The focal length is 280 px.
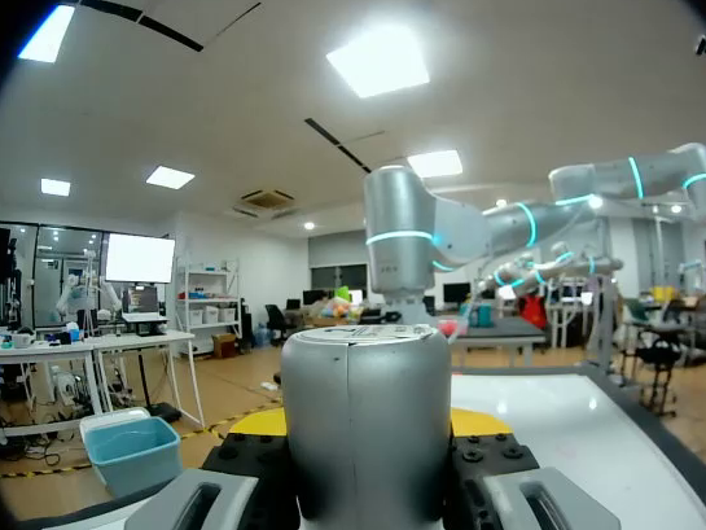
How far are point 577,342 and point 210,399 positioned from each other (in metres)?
5.373

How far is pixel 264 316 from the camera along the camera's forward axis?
5.406 meters

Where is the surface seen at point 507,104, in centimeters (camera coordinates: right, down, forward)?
(132.5, -149.5, 187.1)

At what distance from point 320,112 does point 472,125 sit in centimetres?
146.3

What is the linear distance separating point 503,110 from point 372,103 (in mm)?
1208

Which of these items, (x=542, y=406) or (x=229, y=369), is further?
(x=229, y=369)

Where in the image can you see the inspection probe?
(367, 478)

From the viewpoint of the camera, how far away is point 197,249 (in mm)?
4386

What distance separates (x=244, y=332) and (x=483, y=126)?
16.376ft

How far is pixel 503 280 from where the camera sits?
1.516m

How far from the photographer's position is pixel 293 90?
1.892 m

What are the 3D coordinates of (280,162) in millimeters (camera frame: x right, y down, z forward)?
(-894, -1258, 3117)

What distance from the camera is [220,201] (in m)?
4.106

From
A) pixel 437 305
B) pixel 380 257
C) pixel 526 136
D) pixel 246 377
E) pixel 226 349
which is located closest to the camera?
pixel 380 257

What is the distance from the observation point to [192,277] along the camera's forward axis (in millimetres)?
4289

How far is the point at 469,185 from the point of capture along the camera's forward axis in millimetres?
3736

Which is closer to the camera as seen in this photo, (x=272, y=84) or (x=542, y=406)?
(x=542, y=406)

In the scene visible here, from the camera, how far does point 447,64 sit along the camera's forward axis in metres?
1.559
